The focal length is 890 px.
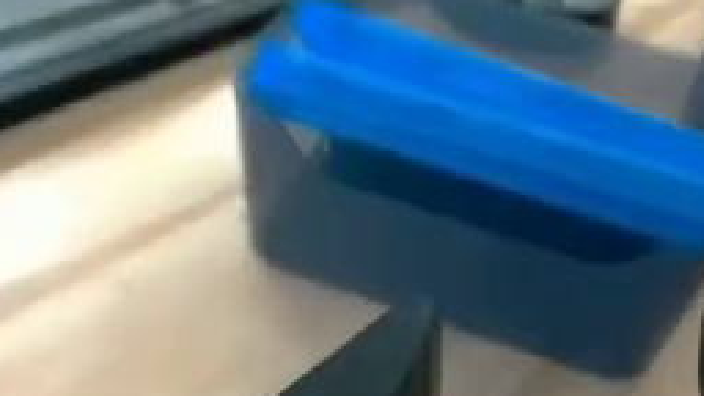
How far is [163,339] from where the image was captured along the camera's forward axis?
1.128 ft

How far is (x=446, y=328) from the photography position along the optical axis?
1.190 feet

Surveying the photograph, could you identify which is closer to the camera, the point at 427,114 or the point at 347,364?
the point at 347,364

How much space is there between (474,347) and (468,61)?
0.390ft

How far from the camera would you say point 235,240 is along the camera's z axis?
0.389 metres

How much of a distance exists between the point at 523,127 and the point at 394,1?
17.0 cm

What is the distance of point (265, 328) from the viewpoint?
0.353 metres

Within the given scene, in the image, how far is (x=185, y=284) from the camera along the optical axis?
367mm

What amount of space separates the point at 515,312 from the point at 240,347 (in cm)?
10.5

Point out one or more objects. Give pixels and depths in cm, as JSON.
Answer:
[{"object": "blue tub", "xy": [496, 259], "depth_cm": 32.8}]

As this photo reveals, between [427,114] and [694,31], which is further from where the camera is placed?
[694,31]

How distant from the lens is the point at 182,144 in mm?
438

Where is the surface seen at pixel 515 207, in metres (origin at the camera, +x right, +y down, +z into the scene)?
(0.061, 0.004, 0.322)

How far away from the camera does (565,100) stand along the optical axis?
306mm

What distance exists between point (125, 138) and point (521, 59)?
0.193 meters

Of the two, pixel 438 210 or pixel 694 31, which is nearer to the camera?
pixel 438 210

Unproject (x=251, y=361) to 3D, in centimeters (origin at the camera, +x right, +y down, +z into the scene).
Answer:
(-3.5, 6.0, 33.9)

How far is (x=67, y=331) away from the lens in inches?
13.44
